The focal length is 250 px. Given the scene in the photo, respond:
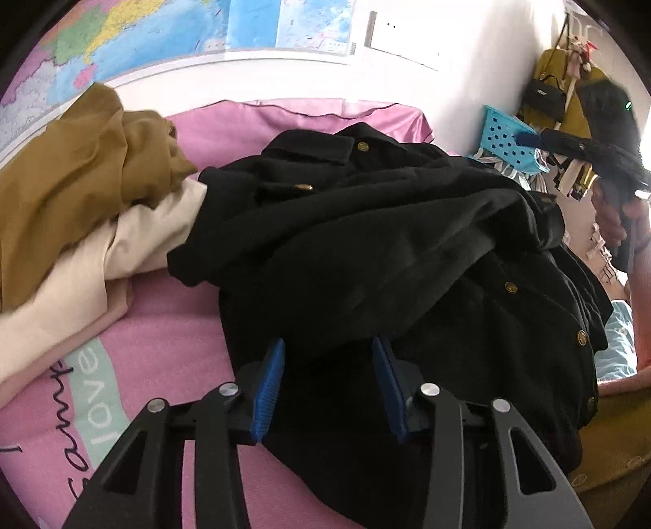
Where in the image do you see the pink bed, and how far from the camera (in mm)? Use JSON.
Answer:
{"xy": [154, 349], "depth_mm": 129}

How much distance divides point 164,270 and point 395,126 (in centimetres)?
52.8

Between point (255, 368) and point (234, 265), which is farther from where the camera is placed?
point (234, 265)

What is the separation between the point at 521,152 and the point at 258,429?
3.274 ft

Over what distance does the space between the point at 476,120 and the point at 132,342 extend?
1.048 meters

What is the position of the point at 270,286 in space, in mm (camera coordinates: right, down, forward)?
(-28, 4, 126)

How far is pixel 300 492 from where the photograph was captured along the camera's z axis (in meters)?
0.096

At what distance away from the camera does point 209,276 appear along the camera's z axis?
0.419 feet

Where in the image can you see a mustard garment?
[77, 179]

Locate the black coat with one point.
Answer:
(366,252)

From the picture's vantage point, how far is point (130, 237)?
4.54 inches

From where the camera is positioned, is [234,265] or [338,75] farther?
[338,75]

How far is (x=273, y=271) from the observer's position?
4.95 inches

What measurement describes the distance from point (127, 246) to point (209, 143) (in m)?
0.250

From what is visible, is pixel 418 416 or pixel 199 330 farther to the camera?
pixel 199 330

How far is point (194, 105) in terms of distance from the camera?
25.8 cm

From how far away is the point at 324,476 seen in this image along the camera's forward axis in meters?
0.098

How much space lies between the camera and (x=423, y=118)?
1.642 ft

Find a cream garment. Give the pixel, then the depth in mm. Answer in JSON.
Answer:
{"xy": [121, 252], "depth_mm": 112}

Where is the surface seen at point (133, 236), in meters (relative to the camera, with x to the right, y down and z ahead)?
(-0.116, -0.026, 0.117)

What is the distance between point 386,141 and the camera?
0.287 m
